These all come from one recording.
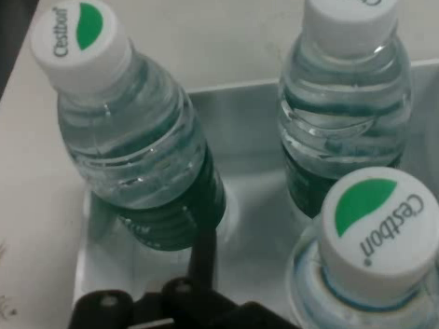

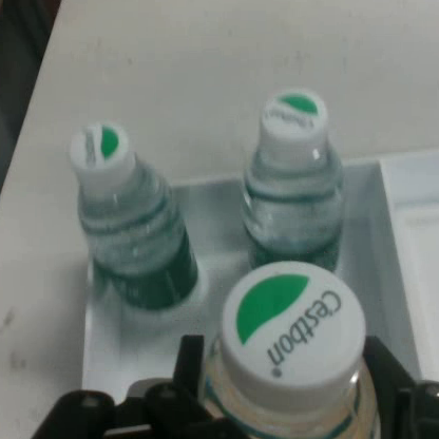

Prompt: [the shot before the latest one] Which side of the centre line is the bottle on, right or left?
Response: right

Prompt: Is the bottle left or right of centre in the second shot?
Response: left

